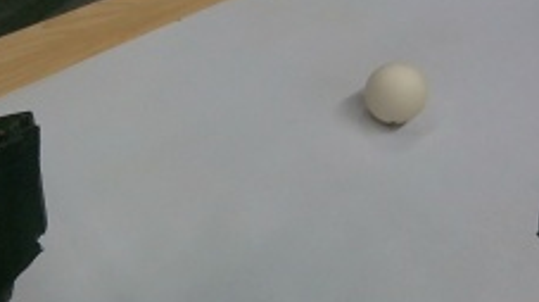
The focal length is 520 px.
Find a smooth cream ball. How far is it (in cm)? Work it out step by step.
Position in the image: (397, 82)
Edge pixels: (364, 92), (426, 92)
Size in pixels = 426 − 364 = 62 px
True size ≈ 3.8 cm
Distance from the camera = focal length × true size ÷ size in pixels = 520 × 3.8 ÷ 62 = 31.9 cm
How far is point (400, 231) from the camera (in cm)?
28.5
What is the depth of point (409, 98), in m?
0.322
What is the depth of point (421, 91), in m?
0.325
